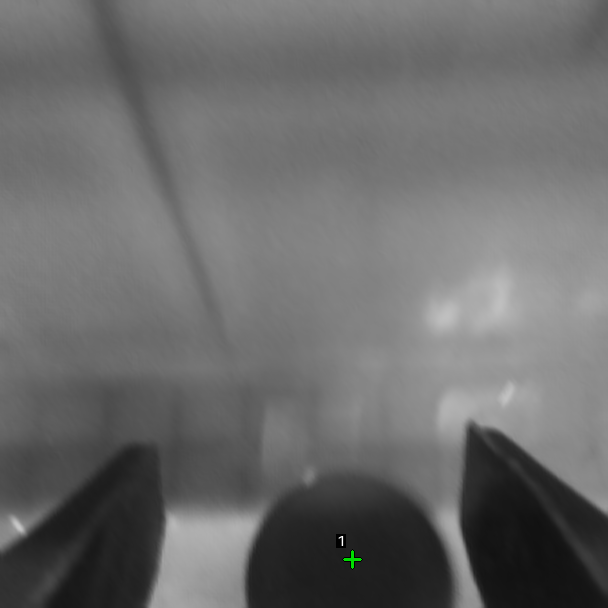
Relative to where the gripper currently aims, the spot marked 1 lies 0.007 m to the right and 0.017 m down.
